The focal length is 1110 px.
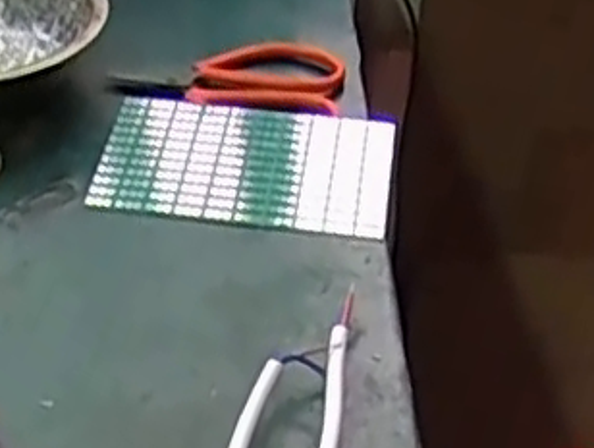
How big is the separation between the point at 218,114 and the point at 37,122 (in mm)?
84

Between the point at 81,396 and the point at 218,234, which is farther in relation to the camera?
the point at 218,234

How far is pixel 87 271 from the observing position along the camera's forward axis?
0.44 meters

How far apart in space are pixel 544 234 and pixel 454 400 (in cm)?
17.6

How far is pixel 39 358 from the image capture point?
1.306ft

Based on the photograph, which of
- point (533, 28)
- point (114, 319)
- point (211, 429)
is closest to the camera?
point (211, 429)

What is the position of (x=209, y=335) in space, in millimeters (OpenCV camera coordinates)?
(-33, 42, 414)

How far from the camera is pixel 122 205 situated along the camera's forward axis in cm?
47.3

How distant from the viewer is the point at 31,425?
1.228 ft

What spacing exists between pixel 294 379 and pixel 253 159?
0.13m

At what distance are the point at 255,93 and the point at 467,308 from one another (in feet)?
1.61

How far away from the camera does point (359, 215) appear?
47.2cm

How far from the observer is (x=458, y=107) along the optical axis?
87.6 cm

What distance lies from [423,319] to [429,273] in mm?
46

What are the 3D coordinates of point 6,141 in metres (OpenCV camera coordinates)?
(-0.131, -0.037, 0.497)

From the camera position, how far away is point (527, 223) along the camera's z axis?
91.9 cm

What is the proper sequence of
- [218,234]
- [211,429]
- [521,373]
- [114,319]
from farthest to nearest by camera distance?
[521,373], [218,234], [114,319], [211,429]

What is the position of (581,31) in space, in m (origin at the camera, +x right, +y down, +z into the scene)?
(0.218, -0.147, 0.853)

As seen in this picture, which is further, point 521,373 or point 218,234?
point 521,373

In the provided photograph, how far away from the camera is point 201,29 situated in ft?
2.05

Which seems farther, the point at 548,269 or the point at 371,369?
the point at 548,269

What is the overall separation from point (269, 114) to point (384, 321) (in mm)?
131

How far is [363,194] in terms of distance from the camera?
479 millimetres
